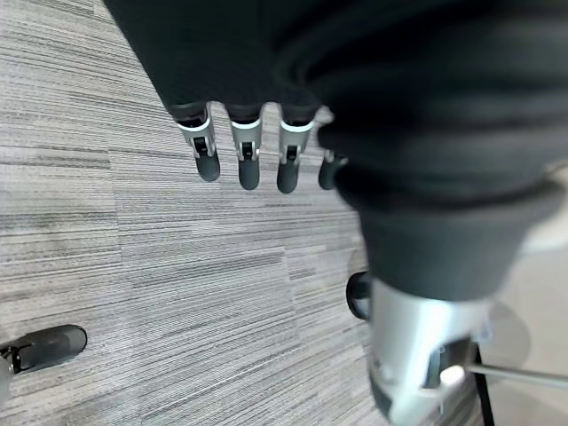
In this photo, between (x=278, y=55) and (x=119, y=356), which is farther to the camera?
(x=119, y=356)

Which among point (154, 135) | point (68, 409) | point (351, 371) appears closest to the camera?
point (68, 409)

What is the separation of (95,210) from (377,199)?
2.027 ft

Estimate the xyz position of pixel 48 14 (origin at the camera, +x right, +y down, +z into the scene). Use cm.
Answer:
(-47.9, -42.6, 53.6)

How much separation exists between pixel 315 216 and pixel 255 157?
71.5 centimetres

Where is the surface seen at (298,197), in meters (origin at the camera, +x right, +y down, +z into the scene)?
(0.025, -0.098, 0.851)

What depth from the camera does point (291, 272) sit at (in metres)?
0.791

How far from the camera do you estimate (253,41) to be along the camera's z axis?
0.061 metres

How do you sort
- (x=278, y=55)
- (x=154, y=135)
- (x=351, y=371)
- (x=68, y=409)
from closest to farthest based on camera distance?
(x=278, y=55) → (x=68, y=409) → (x=154, y=135) → (x=351, y=371)

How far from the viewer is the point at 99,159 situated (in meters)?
0.554

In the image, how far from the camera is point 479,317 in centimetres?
7.4

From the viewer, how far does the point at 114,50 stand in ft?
1.966

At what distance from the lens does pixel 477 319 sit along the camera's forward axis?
74mm

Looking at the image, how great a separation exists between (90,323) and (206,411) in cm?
30.3

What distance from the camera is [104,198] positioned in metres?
0.548

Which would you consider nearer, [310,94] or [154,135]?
[310,94]

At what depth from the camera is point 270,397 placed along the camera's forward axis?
69.7cm

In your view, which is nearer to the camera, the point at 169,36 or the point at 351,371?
the point at 169,36

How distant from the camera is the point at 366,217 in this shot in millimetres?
66

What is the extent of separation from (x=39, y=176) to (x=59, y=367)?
33.7cm

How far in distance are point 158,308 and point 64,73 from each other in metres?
0.501

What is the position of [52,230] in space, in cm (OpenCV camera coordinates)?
(-42.4, 0.1, 49.4)

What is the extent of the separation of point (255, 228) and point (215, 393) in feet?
1.293
